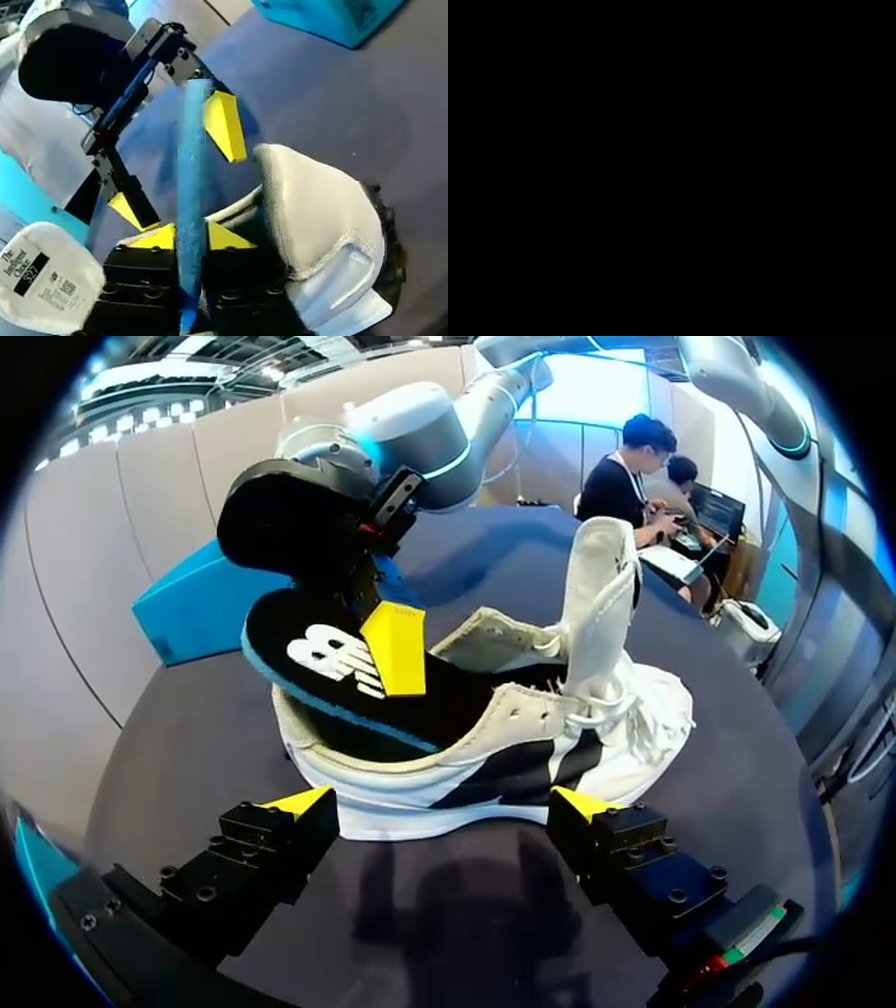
z offset point <103, 111> from point <115, 44> (millimeters) = 30
depth of point <158, 311> (millimeters) = 62
measured distance point <103, 111> to point <158, 311> (millimeters) = 180
